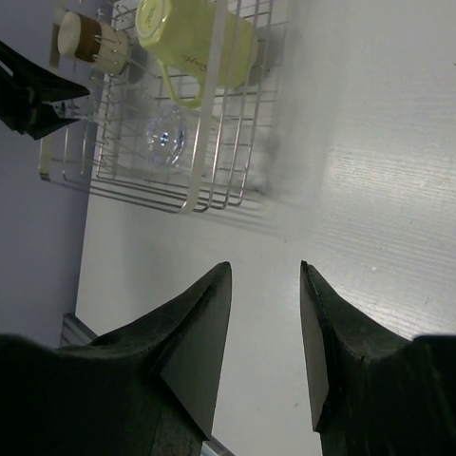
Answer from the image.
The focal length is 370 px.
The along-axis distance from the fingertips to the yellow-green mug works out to two hundred eighty-eight millimetres.
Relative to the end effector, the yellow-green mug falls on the left.
